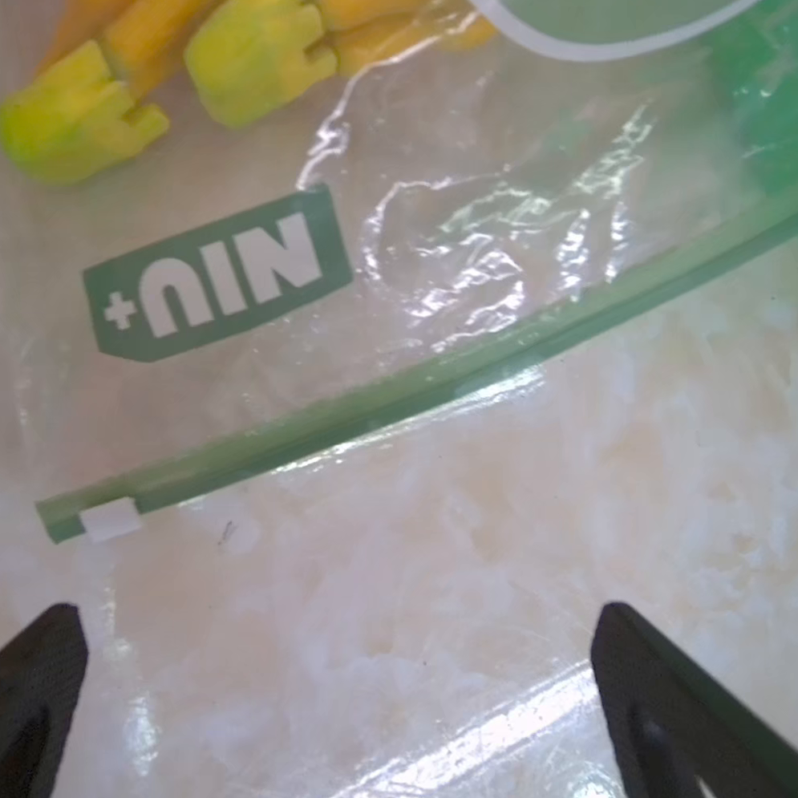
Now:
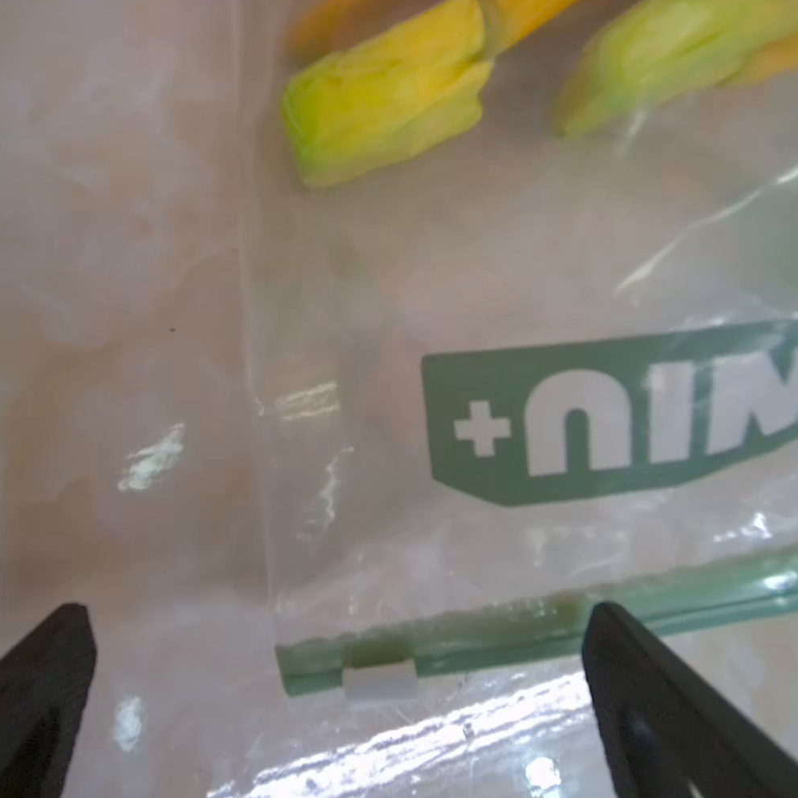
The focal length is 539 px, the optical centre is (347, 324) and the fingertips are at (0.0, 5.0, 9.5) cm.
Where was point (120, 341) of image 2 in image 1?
out of view
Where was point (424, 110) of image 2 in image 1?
[81, 116]
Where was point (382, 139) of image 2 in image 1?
[59, 140]
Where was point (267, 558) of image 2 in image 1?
[25, 442]
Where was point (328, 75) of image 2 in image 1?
[12, 104]
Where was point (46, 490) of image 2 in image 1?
out of view
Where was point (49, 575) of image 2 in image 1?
out of view
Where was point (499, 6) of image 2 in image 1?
[111, 45]
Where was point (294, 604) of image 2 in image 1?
[45, 471]
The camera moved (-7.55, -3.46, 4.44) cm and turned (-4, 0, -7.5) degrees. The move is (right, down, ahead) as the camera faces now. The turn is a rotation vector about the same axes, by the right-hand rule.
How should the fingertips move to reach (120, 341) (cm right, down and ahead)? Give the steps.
Match in image 1: out of view, so can't triangulate
Depth by eye ≈ 11.9 cm
Right of the camera = (x - centre x) · depth / focal length = (120 - 347) · 11.9 / 539 = -5.0 cm
Down from the camera = (y - centre y) · depth / focal length = (341 - 324) · 11.9 / 539 = 0.4 cm
Offset = (right, down, depth) - fingertips = (-5.0, 0.4, 11.9) - (0.0, 5.0, 9.5) = (-5.0, -4.6, 2.4) cm
Between the fingers? no
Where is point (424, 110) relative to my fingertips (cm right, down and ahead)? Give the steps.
Match in image 1: (81, 116)
Lens distortion: small
With the camera's turn undone = (81, 116) rotated by (4, 0, 7.5) degrees = (105, 37)
Disparity in x = 105 - 424 = -319 px
Pixels from centre = 105 - 347 = -242 px
Depth = (focal length · move right - pixels from centre · move ahead) / disparity = (539 · (-7.55) - (-242) · 4.44) / (-319) = (-4069.45 - (-1074.48)) / (-319) = -2994.97 / (-319) = 9.4 cm
Right of the camera ≈ 1.3 cm
Down from the camera ≈ -3.5 cm
Offset = (right, down, depth) - fingertips = (1.3, -3.5, 9.4) - (0.0, 5.0, 9.5) = (1.3, -8.5, -0.1) cm
Between the fingers? no
